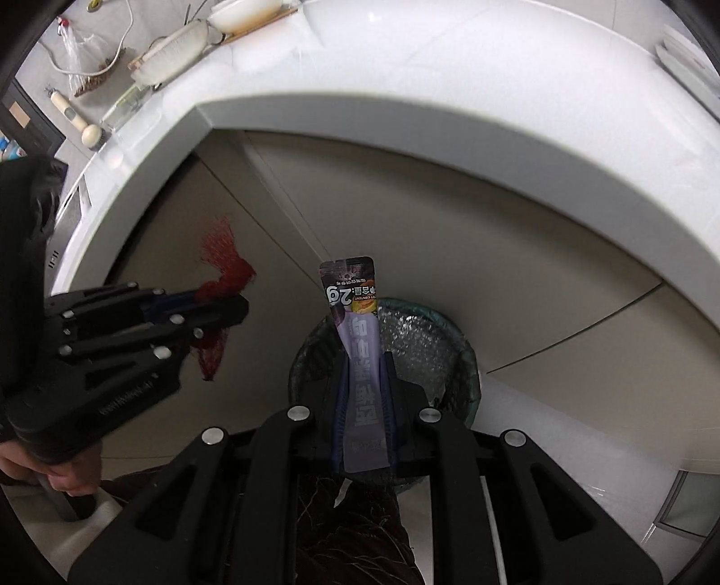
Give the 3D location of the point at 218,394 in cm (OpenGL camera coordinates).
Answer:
(-28.3, -19.4, -45.4)

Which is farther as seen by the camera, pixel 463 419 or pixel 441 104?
pixel 463 419

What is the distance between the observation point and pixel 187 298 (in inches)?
5.46

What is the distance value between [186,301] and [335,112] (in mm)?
140

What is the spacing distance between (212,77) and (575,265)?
16.32 inches

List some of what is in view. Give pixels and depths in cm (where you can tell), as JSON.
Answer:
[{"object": "long purple foil sachet", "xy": [355, 341], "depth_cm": 12.5}, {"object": "round dark mesh wastebin", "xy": [455, 355]}]

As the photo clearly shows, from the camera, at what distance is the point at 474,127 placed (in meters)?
0.100

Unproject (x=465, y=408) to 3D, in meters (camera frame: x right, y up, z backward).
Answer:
(0.136, -0.158, -0.341)

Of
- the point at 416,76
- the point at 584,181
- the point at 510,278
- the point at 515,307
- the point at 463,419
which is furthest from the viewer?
the point at 463,419

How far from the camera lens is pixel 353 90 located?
119 millimetres

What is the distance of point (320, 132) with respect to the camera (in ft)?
0.522

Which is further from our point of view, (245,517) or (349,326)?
(349,326)

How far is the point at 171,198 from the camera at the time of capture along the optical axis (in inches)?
9.35

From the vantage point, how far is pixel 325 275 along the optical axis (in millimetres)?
136

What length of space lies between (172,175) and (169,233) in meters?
0.068

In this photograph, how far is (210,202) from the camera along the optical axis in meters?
0.288

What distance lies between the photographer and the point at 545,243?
16.1 centimetres

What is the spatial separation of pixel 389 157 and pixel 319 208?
0.557 feet
